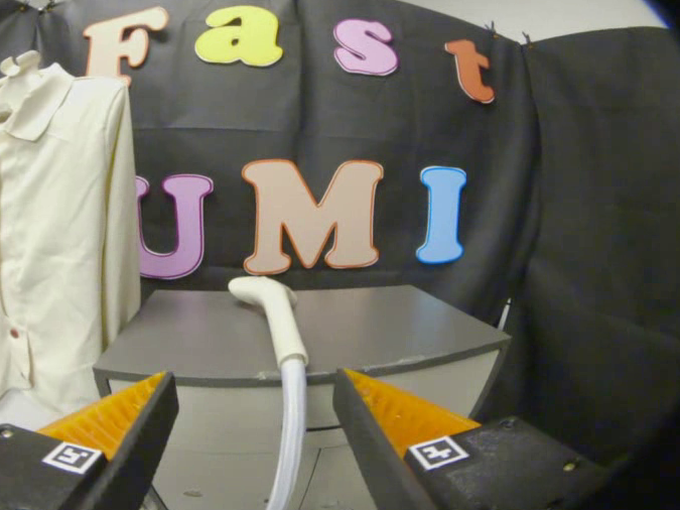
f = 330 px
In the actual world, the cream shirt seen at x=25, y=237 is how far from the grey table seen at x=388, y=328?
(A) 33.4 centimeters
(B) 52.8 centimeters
(B)
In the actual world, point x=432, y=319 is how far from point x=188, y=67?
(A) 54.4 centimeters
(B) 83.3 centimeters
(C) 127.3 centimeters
(B)
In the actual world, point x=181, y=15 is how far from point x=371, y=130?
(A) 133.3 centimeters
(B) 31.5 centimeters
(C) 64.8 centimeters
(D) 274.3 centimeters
(C)
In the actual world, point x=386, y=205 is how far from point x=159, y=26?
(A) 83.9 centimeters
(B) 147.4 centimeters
(A)
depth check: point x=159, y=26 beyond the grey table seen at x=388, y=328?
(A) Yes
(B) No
(A)
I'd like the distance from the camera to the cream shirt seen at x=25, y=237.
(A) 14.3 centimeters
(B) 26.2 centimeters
(B)
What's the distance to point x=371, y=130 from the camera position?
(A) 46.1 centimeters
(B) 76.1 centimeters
(B)
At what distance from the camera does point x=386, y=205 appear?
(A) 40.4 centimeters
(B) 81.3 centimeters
(B)
